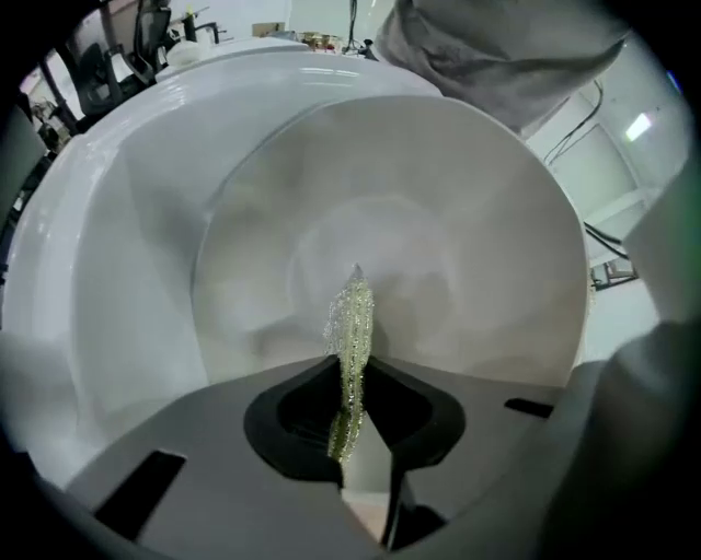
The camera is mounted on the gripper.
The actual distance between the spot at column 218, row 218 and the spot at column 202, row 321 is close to one hundred nineteen millimetres.
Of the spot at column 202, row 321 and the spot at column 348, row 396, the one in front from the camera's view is the spot at column 348, row 396.
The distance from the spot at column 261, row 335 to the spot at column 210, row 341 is fifty-four millimetres.
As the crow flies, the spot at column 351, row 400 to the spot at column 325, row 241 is one hundred seventy millimetres.
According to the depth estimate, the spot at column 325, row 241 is two hundred two millimetres from the camera.
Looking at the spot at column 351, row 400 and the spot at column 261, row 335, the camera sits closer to the spot at column 351, row 400.
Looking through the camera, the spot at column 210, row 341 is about one hundred thirty-one millimetres away.
